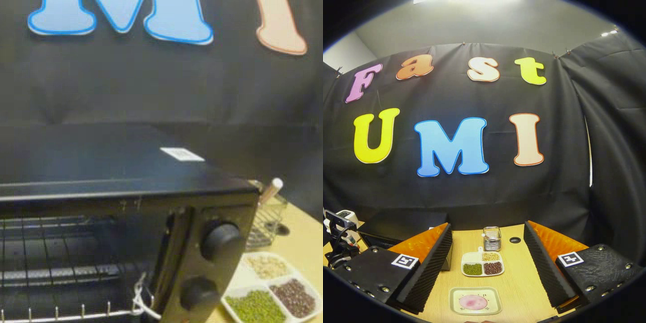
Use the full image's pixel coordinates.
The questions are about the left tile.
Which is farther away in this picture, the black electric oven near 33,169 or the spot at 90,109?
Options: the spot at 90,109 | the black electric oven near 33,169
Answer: the spot at 90,109
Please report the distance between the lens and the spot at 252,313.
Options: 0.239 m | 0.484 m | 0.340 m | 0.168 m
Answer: 0.340 m
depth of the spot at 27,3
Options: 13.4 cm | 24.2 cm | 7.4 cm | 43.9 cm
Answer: 43.9 cm
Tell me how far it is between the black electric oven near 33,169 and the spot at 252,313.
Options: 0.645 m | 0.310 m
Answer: 0.310 m
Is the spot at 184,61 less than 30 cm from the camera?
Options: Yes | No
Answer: No
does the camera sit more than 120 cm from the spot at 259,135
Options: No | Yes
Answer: No
